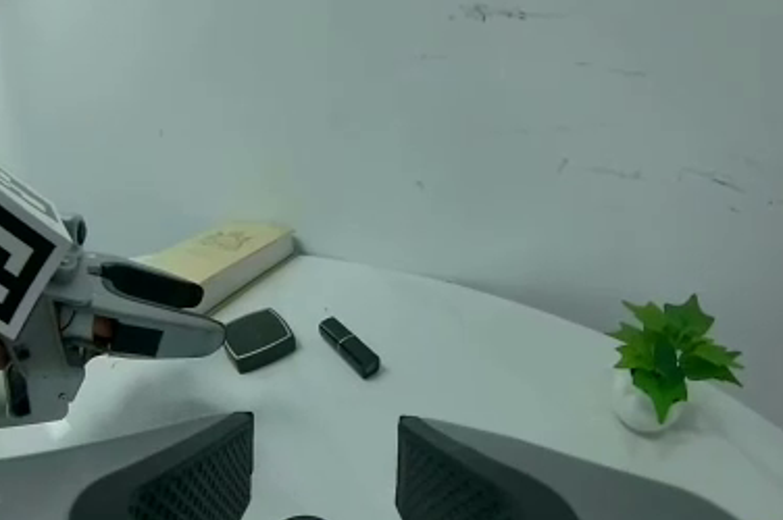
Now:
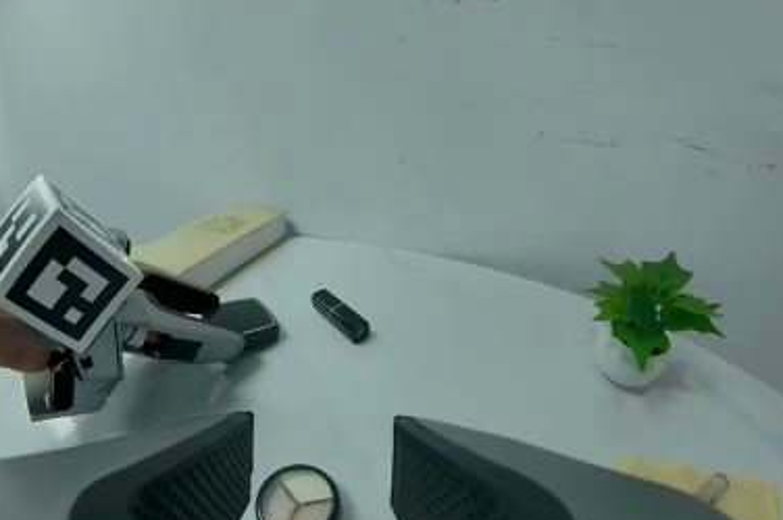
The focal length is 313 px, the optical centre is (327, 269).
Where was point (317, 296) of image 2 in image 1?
[325, 325]
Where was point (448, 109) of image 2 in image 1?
[468, 132]
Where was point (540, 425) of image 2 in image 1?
hidden
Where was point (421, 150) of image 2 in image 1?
[437, 174]
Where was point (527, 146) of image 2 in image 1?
[548, 175]
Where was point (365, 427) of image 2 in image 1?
[372, 464]
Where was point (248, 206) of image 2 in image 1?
[255, 222]
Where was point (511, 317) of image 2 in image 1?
[525, 353]
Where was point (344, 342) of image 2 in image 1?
[353, 376]
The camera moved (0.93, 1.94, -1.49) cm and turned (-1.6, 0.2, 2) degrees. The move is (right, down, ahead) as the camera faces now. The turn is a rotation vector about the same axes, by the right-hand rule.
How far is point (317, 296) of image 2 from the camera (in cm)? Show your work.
In image 1: (325, 325)
Lens distortion: small
With the camera's turn undone = (325, 325) rotated by (1.6, -0.2, -2) degrees = (326, 316)
Disparity in y = 316 − 296 = 20 px
Pixels from centre = 316 − 269 = 47 px
Depth = (focal length × move down − pixels from centre × move ahead) ÷ disparity = (313 × 1.94 − 47 × (-1.49)) ÷ 20 = (607.22 − (-70.03)) ÷ 20 = 677.25 ÷ 20 = 33.9 cm
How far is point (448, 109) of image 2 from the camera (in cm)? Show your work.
In image 1: (468, 132)
Lens distortion: too large to triangulate
Estimated depth ≈ 32.6 cm
